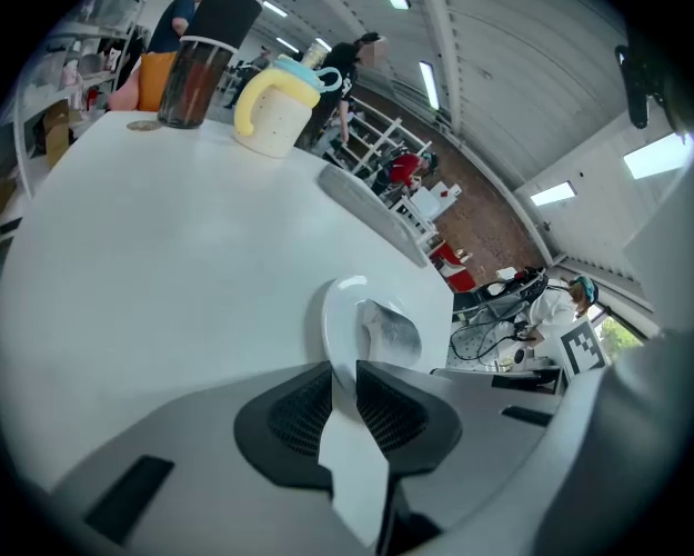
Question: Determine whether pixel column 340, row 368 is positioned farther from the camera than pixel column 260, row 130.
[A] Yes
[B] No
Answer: [B]

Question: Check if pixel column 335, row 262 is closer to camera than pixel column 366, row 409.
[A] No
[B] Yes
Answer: [A]

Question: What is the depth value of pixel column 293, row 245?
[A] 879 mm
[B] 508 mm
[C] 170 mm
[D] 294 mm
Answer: [C]

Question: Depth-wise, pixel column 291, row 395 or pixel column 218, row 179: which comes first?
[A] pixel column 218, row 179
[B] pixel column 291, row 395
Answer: [B]

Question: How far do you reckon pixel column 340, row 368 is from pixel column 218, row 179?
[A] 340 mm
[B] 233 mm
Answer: [B]

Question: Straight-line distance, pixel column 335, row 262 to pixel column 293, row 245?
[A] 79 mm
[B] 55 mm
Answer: [B]

